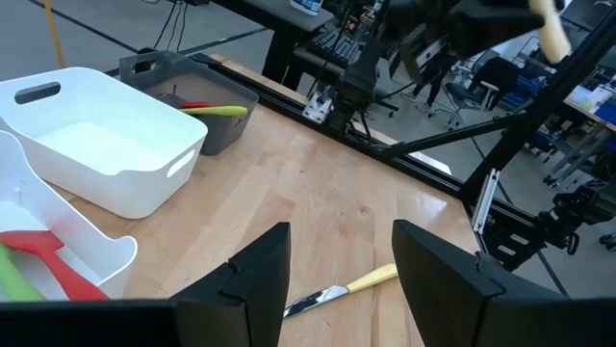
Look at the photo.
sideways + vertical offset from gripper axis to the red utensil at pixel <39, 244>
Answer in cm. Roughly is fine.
left by 23 / down by 8
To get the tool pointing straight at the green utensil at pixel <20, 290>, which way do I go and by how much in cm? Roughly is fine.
left by 19 / down by 8
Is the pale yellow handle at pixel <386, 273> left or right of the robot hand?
right
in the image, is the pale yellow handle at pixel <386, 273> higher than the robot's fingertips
no
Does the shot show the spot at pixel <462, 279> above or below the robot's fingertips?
below
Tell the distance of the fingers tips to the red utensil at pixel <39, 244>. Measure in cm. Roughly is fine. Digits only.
28
